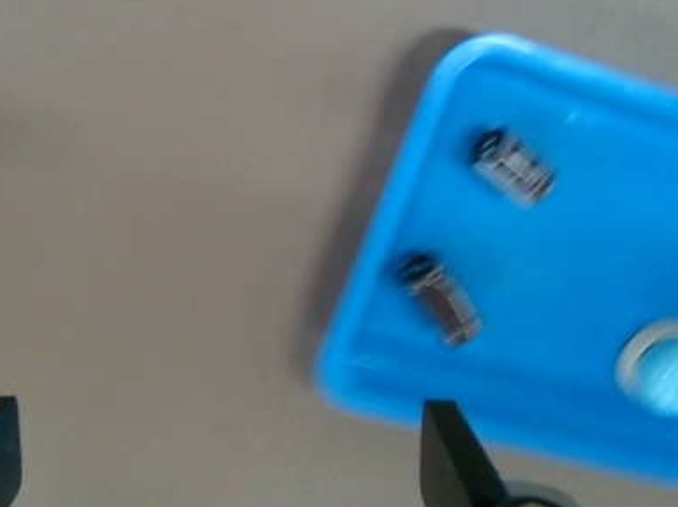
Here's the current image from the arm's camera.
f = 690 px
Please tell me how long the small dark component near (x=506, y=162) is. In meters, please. 0.053
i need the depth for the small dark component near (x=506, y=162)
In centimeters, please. 41.5
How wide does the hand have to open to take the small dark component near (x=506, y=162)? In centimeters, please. 3.0
